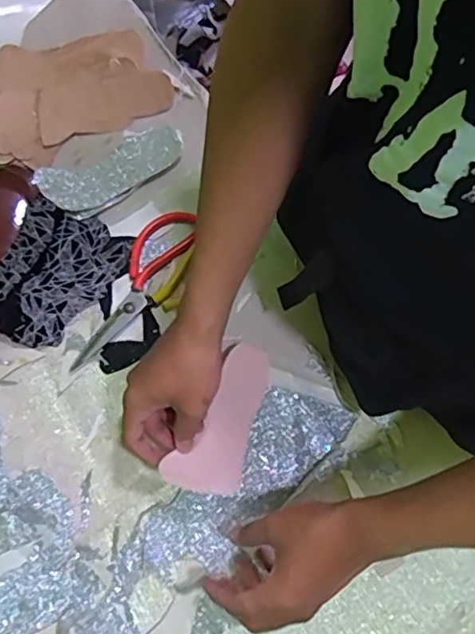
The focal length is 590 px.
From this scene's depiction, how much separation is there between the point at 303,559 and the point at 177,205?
0.415 meters

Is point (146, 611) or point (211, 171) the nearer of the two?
point (211, 171)

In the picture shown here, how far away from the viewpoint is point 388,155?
1.016ft

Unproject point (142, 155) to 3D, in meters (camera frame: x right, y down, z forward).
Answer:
(-0.112, -0.192, 0.692)

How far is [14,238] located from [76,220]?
0.229 feet

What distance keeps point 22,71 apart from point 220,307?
1.402 feet

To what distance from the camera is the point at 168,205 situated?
699 millimetres

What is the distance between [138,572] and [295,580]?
0.177m

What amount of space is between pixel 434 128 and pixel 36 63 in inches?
22.84

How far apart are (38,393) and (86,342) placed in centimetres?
6.9

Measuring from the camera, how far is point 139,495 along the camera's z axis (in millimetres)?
594

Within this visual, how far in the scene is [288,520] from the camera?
0.489 metres

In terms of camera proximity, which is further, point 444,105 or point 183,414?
point 183,414

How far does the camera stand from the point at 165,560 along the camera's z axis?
1.887 feet

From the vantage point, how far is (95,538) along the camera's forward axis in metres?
0.577

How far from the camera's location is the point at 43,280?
63.8 centimetres

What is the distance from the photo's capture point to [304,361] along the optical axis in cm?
66.3

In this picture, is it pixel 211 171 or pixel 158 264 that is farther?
pixel 158 264

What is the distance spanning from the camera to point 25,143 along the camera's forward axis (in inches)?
27.26

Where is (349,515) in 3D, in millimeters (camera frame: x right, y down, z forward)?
(84, 148, 457)

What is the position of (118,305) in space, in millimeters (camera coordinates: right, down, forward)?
(-129, -13, 643)

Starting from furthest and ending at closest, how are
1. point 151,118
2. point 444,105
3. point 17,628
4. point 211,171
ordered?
point 151,118
point 17,628
point 211,171
point 444,105

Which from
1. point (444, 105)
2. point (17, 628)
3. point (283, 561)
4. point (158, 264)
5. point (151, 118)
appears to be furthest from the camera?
point (151, 118)
